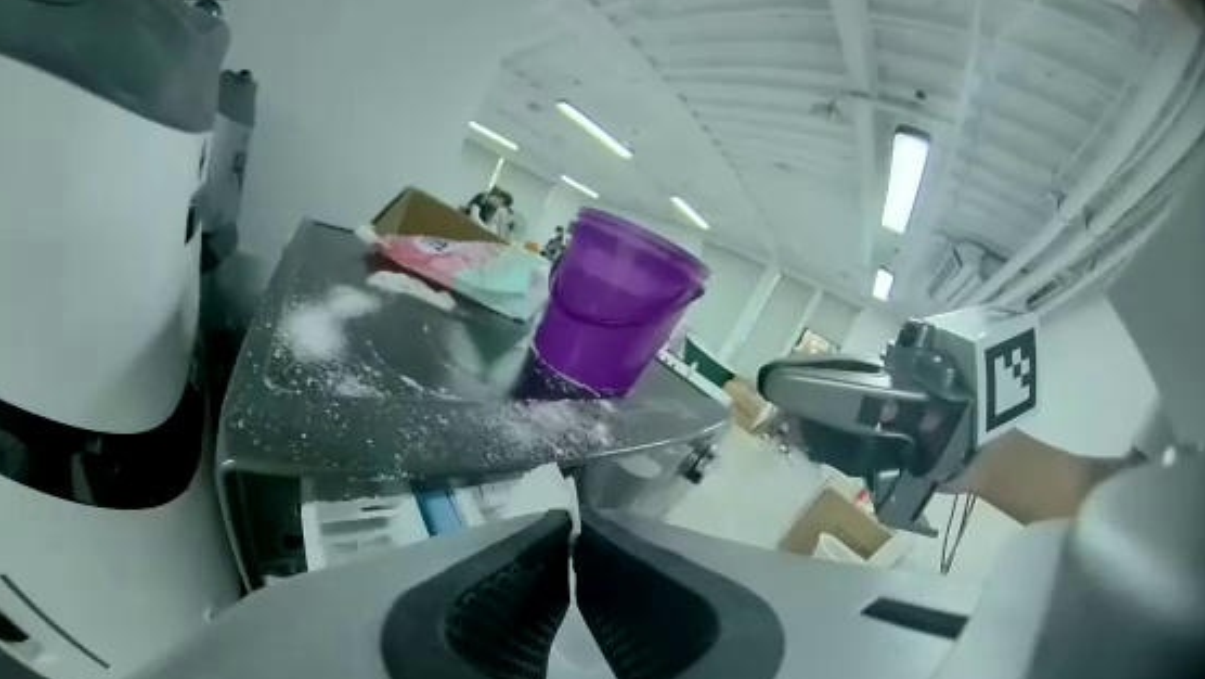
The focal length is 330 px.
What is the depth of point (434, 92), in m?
1.115
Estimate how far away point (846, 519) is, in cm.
173.1
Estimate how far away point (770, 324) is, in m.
5.037
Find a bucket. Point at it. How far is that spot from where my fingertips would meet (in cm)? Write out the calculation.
Where the fingertips would meet: pixel (583, 498), depth ≈ 11.0 cm
Bucket: pixel (623, 283), depth ≈ 29.3 cm
Ahead = object depth - fingertip depth = 29.3 - 11.0 = 18.3 cm
Right of the fingertips ≈ 4.9 cm
Down from the fingertips ≈ -11.3 cm
Distance = √(ahead² + right² + down²) = √(18.3² + 4.9² + (-11.3)²) = 22.1 cm
